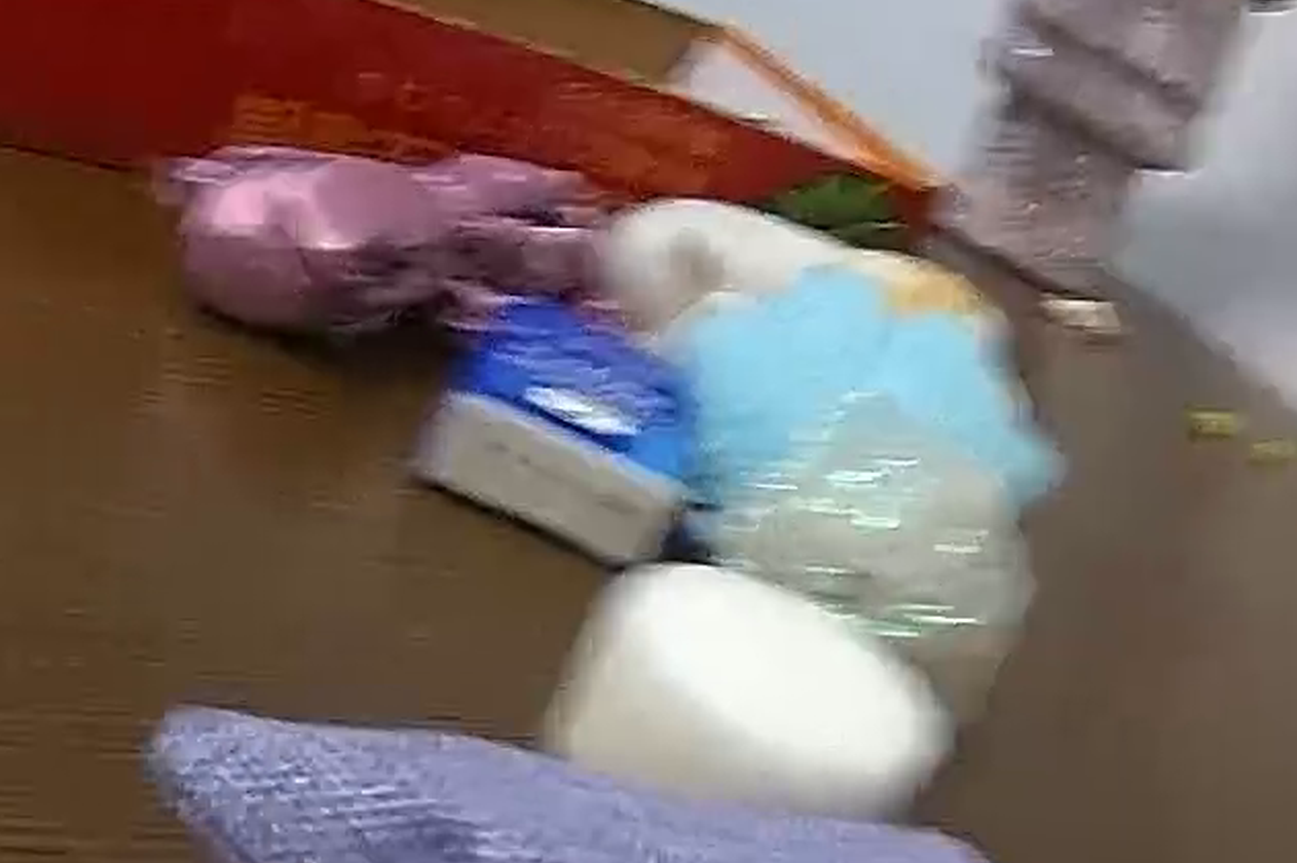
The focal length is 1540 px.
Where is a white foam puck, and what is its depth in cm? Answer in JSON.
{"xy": [714, 685], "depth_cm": 24.7}
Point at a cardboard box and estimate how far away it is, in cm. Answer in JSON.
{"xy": [142, 7], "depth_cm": 38.4}
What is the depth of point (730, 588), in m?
0.27
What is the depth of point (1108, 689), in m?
0.39
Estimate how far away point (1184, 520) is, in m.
0.55
